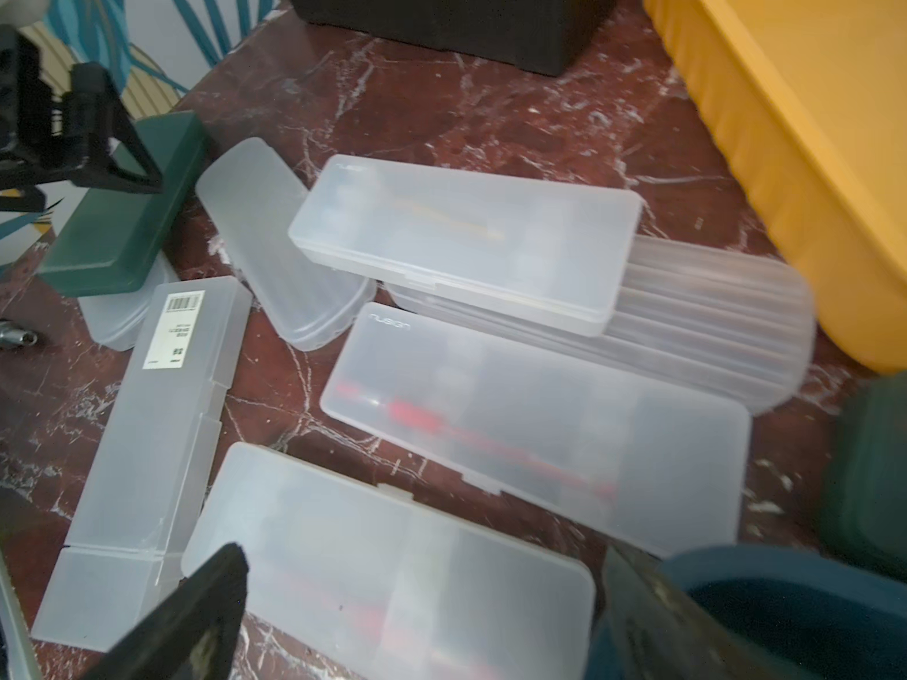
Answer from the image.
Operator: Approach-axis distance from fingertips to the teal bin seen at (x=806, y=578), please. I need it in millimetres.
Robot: 6 mm.
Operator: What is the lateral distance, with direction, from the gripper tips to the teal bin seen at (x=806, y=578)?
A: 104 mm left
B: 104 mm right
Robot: B
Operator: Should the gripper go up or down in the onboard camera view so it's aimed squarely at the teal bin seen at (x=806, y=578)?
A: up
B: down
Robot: B
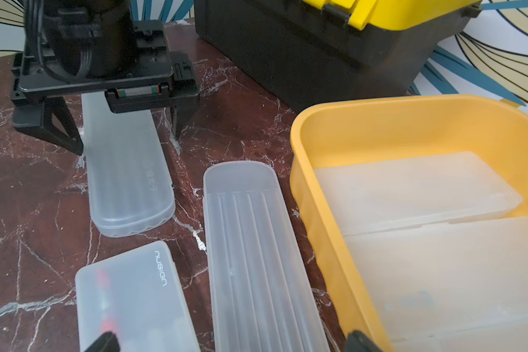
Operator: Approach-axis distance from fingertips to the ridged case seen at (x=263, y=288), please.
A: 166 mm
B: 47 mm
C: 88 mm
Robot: C
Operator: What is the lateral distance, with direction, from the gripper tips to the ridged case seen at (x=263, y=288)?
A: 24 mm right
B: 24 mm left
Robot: A
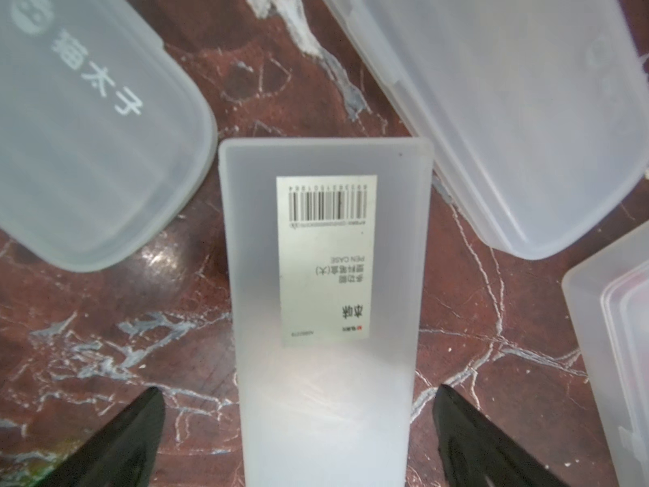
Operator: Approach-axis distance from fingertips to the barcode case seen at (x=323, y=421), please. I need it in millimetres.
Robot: 6 mm.
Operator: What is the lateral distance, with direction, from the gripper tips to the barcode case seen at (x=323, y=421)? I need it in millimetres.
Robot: 11 mm right.
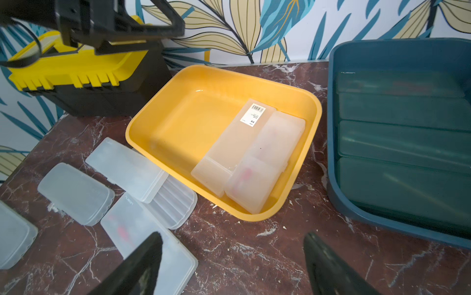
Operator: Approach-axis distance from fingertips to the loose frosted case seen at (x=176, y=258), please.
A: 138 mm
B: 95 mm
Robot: B
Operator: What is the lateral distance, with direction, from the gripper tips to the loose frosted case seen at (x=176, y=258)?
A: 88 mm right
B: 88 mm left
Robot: B
